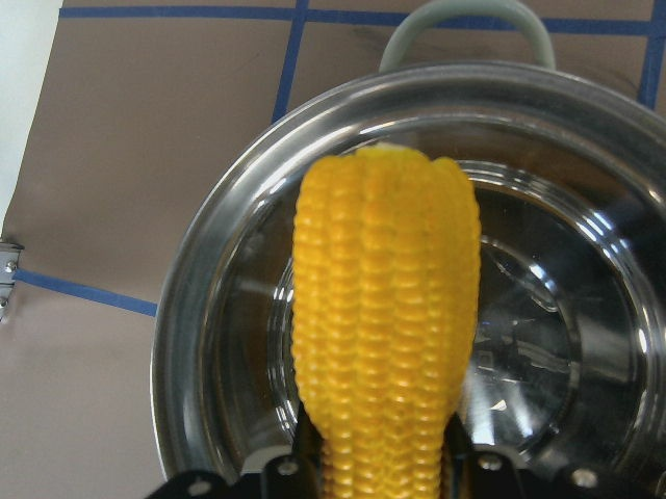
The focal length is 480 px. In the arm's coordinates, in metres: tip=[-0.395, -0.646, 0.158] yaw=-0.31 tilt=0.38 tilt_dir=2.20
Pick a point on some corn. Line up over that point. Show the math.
Corn: pixel (387, 231)
Where the gripper would land: (373, 423)
Gap right in the image ≈ 0.016 m
Gap up in the image ≈ 0.058 m
Image right, in the arm's axes = (cos(yaw), sin(yaw)) = (cos(-0.31), sin(-0.31)) = (0.952, -0.305)
Image up, in the arm's axes = (-sin(yaw), cos(yaw)) = (0.305, 0.952)
Move = gap right · image right + gap up · image up = 0.016 · (0.952, -0.305) + 0.058 · (0.305, 0.952) = (0.033, 0.050) m
Goal = tip + move = (-0.395, -0.646) + (0.033, 0.050) = (-0.362, -0.596) m
Length of the move = √(0.033² + 0.050²) = 0.060 m
Lined up before the move (within 0.02 m)? 0.060 ≥ 0.02, so no
